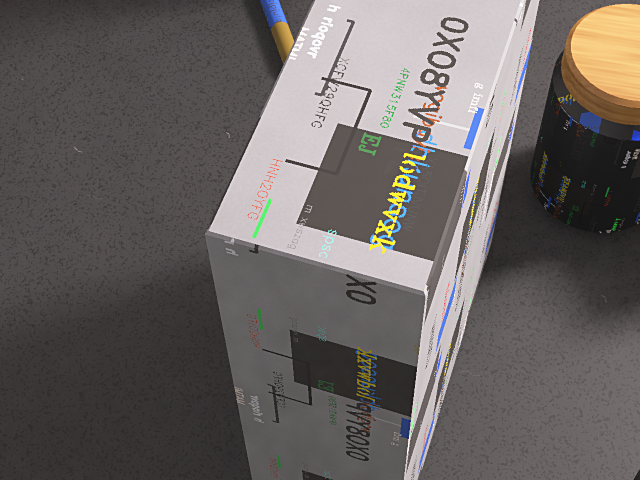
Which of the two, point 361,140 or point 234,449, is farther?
point 234,449

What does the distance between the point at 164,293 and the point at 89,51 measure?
15.6cm

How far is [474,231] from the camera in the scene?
391 millimetres

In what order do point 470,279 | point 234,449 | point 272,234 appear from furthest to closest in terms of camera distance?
point 234,449, point 470,279, point 272,234

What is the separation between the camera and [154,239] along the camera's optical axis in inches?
21.31

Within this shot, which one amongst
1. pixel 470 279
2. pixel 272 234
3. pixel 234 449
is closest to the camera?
pixel 272 234

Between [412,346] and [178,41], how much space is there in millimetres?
350

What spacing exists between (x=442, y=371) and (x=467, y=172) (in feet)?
0.488

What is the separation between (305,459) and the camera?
1.299 ft

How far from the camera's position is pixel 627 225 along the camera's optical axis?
53.0 cm

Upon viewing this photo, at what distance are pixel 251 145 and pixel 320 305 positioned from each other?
4.6cm

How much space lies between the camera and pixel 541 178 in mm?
530

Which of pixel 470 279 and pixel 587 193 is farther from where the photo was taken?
pixel 587 193

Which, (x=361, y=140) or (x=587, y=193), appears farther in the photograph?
(x=587, y=193)

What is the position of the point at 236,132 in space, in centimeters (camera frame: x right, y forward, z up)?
(-4.2, 57.4, 5.4)

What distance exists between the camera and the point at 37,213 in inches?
21.67

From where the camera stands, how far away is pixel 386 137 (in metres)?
0.302

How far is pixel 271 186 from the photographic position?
0.294 m

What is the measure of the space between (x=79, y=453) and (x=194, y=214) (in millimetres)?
128

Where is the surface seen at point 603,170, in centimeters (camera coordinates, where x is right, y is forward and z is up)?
(12.2, 49.2, 3.0)

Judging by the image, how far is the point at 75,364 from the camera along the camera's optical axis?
507 mm

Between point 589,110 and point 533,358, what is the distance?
0.367 feet

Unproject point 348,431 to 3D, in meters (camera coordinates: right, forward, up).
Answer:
(0.009, 0.362, -0.061)
